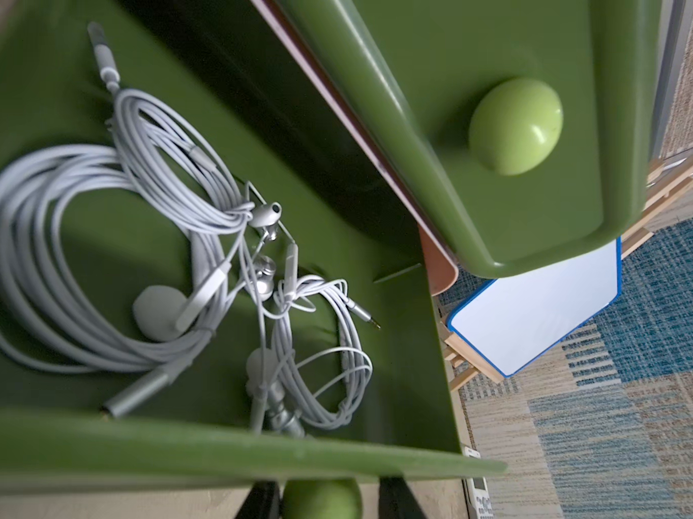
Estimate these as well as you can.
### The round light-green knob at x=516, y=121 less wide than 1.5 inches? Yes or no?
Yes.

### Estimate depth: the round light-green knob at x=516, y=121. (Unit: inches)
3.5

